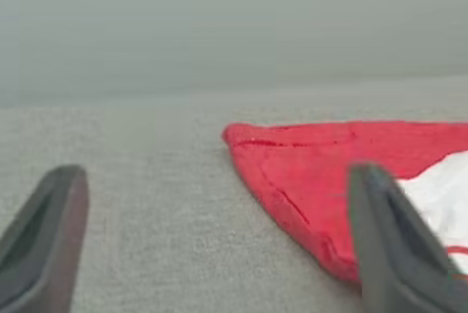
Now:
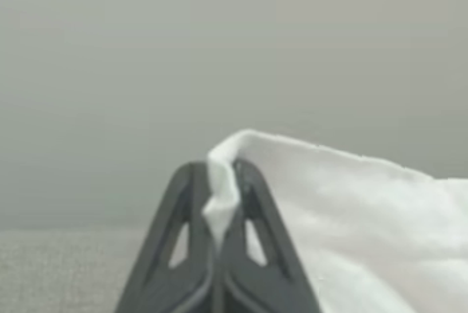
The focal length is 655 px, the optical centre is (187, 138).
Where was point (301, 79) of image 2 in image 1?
out of view
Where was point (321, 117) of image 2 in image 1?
out of view
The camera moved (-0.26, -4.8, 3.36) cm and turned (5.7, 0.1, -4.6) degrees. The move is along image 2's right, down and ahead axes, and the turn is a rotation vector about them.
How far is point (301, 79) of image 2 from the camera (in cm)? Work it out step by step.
Same point in image 1: out of view, so can't triangulate
Depth ≈ 61.5 cm
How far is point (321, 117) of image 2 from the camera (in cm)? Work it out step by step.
Same point in image 1: out of view, so can't triangulate
Depth ≈ 63.8 cm
